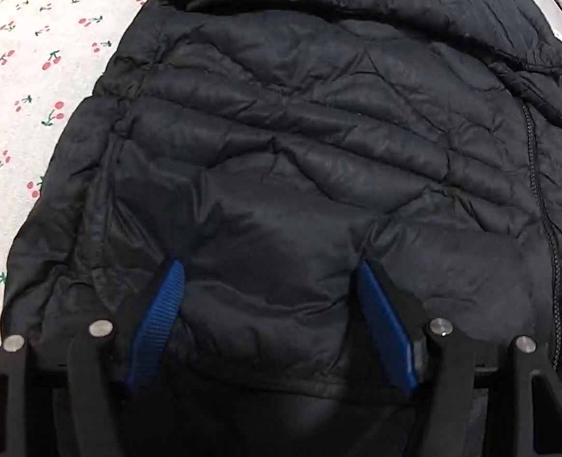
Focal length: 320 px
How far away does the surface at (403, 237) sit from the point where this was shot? 4.9 inches
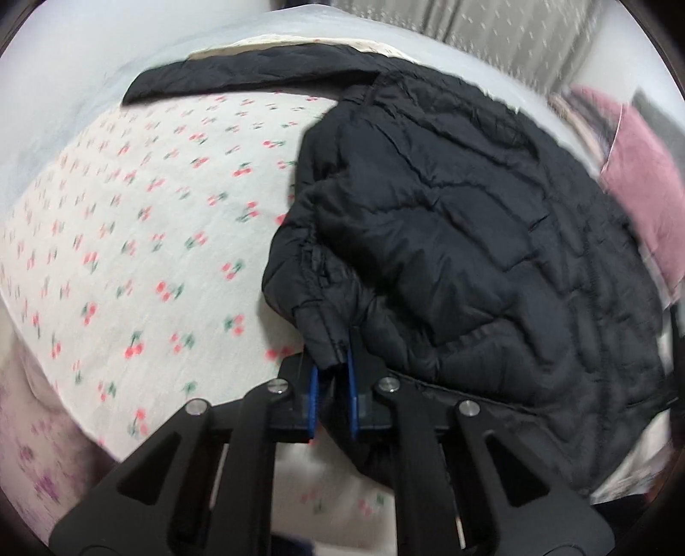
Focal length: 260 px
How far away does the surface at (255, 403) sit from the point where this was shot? 2.5 inches
